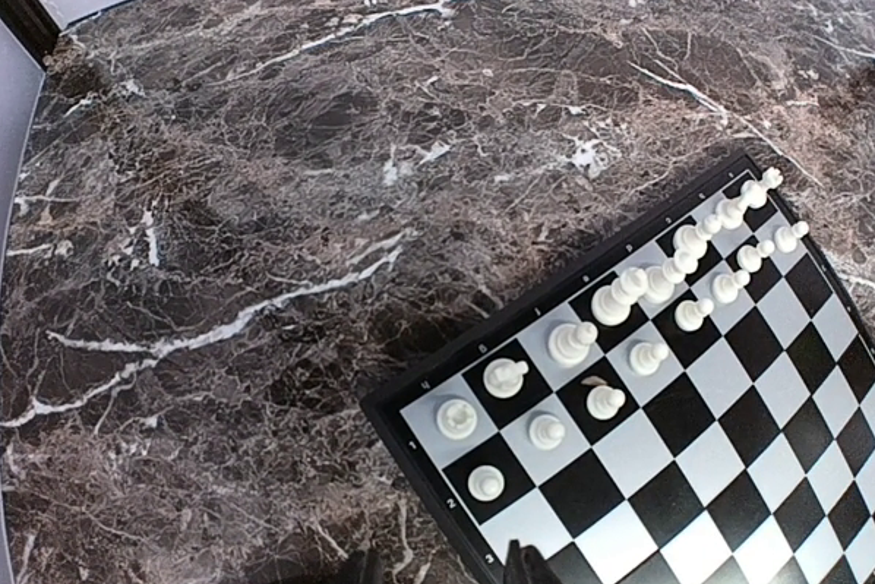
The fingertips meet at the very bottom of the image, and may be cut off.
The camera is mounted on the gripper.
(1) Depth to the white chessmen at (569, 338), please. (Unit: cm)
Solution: 21.0
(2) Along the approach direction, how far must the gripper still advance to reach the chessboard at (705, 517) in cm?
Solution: 8.6
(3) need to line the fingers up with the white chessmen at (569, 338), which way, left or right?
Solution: right
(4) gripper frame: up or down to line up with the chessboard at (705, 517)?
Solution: down
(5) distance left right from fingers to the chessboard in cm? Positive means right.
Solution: +13.3
